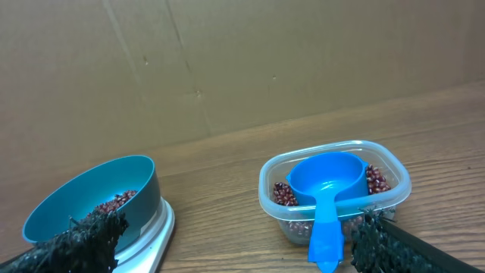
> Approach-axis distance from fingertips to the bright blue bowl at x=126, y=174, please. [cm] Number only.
27.0
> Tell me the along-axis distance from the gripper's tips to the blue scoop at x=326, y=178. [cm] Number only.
20.1
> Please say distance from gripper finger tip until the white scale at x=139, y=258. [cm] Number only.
27.7
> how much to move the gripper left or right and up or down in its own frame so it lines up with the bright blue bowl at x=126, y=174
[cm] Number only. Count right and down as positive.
[-19.0, 15.6]
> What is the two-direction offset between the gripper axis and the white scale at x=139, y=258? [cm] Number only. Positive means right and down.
[-12.9, 19.8]
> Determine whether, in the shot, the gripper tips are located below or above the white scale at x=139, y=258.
above
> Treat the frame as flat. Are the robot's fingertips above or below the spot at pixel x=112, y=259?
above
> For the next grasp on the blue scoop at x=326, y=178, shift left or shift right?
right
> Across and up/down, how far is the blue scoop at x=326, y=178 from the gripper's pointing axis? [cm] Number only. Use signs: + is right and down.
[11.3, 11.6]
